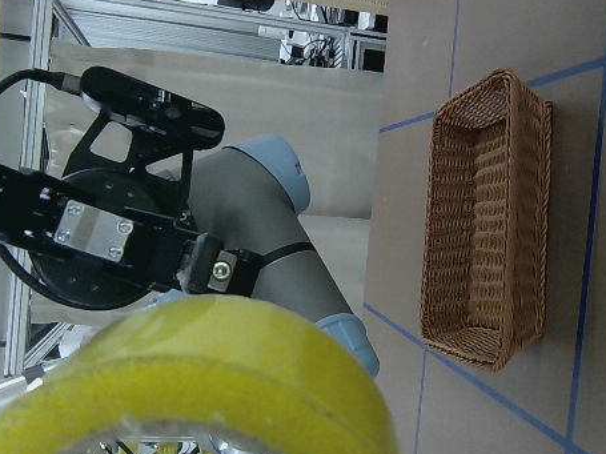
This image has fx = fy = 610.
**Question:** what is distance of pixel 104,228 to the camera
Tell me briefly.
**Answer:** Its depth is about 30.1 centimeters.

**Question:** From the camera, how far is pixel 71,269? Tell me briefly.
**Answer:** Looks like 32.6 centimeters.

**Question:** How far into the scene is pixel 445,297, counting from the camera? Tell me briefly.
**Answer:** Maybe 87.8 centimeters.

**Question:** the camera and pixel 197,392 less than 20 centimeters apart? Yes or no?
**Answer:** yes

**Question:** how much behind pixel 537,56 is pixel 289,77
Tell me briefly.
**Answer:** Something like 122.3 centimeters.

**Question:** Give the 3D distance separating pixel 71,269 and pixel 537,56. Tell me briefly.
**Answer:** Best guess: 63.2 centimeters.

